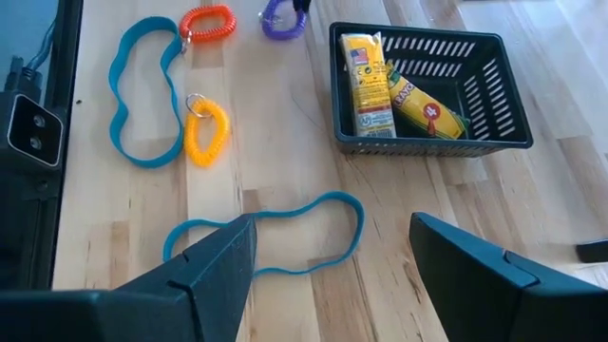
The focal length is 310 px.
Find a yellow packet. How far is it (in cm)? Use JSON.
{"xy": [362, 46], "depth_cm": 25.0}
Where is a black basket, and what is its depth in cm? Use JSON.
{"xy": [452, 62], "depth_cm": 29.4}
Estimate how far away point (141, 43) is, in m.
0.296
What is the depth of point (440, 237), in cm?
8.6
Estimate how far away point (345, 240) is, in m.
0.247
